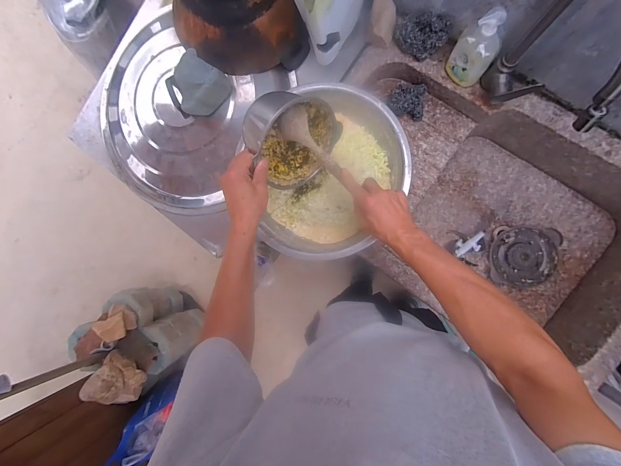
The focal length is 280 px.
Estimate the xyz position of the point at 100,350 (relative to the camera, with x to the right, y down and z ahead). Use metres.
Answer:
(-0.903, 0.506, 1.184)

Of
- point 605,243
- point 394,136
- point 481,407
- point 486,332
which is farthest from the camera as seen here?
point 605,243

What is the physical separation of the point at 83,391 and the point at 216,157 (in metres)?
1.045

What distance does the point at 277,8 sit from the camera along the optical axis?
0.663m

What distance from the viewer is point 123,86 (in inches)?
31.96

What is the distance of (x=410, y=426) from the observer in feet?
0.804

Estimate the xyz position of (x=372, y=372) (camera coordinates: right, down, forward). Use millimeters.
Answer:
(73, 165, 325)

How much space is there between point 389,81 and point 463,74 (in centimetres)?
20.2

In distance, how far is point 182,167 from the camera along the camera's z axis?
80.0cm

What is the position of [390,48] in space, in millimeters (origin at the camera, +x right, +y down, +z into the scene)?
(204, -473, 705)

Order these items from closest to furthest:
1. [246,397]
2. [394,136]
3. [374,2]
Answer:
[246,397], [394,136], [374,2]

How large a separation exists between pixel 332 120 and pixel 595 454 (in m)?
0.530

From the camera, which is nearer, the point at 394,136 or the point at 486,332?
the point at 486,332

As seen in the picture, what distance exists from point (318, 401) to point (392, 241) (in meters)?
0.255

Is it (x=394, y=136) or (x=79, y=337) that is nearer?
(x=394, y=136)

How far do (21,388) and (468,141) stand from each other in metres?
1.620

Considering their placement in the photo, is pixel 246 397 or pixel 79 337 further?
pixel 79 337

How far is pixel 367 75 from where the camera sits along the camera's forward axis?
0.729 meters

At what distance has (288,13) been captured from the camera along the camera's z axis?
26.97 inches

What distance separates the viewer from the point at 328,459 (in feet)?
0.700

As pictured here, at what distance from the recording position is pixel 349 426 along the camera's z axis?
9.42 inches

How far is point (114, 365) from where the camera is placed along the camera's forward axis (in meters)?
1.075

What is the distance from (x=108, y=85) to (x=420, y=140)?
3.187 feet
